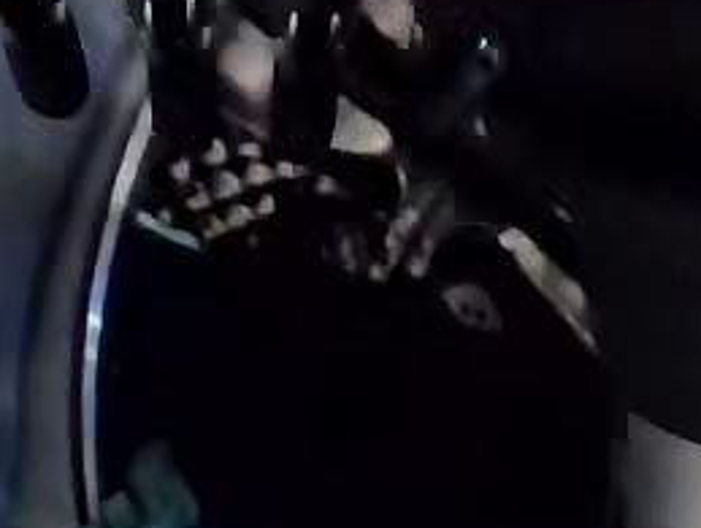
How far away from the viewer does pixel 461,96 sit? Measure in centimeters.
about 15.5 centimeters
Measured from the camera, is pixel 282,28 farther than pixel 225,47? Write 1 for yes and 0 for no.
0
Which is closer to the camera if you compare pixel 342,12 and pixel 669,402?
pixel 669,402
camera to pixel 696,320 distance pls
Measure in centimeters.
about 8.0 centimeters
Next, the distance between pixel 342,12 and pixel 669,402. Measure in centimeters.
about 7.0 centimeters
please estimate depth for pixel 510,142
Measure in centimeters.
about 7.6 centimeters
